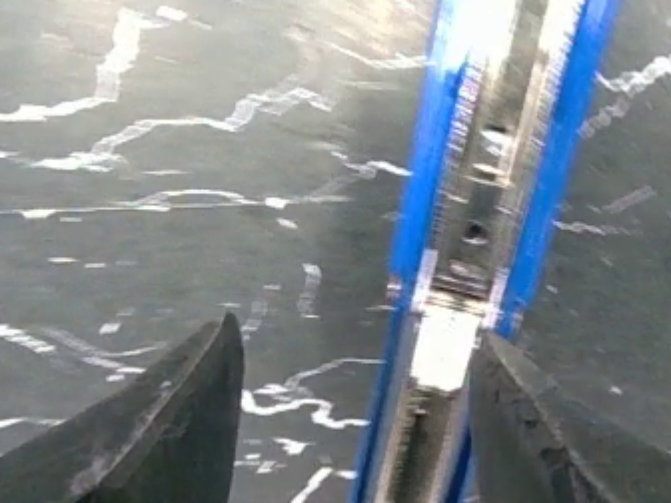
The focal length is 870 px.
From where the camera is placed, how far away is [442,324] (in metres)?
0.189

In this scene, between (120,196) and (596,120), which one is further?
(120,196)

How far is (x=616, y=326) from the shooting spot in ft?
0.629

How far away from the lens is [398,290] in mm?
193

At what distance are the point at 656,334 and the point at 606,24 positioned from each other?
0.069 m

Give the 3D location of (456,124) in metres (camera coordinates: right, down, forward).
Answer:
(0.025, -0.026, 0.178)

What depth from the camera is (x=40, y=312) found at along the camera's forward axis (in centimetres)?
21.8

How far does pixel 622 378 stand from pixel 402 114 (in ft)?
0.255

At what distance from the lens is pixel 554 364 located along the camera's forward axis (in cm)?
19.7

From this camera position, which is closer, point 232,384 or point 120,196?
point 232,384

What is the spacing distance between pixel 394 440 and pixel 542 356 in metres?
0.039

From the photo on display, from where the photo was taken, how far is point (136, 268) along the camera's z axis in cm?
21.0

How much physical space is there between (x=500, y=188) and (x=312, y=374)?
0.065 metres

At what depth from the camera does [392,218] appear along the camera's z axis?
0.195 metres

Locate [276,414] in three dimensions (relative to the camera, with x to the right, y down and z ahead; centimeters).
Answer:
(-1.4, 4.0, 21.3)

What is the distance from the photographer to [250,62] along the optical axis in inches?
7.53

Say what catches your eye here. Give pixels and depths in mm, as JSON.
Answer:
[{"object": "bright silvery strip", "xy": [444, 352], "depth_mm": 190}]

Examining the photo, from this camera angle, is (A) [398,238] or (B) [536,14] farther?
(A) [398,238]
